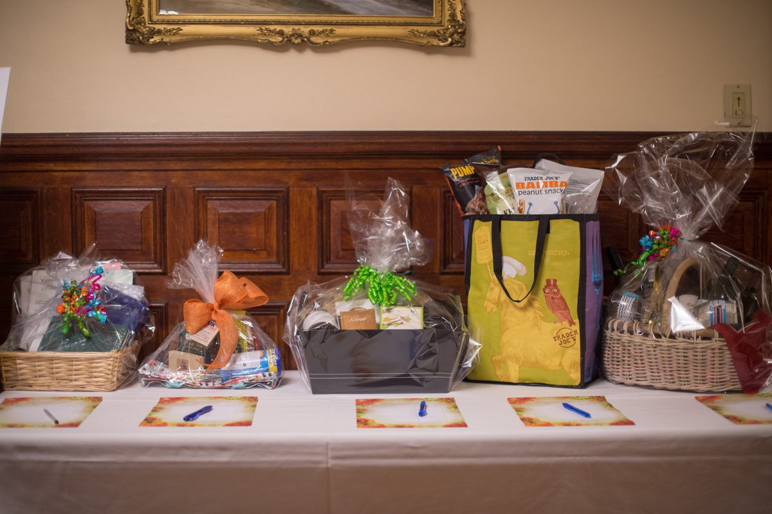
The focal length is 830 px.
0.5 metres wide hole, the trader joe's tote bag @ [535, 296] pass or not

Yes

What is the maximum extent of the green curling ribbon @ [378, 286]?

0.18 metres

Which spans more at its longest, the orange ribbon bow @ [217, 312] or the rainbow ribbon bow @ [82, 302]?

The orange ribbon bow

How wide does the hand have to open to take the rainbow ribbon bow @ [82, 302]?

0.12 metres

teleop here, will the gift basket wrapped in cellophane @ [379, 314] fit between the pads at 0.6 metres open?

Yes

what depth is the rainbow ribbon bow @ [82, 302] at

2.11 metres

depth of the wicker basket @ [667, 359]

2.05 metres

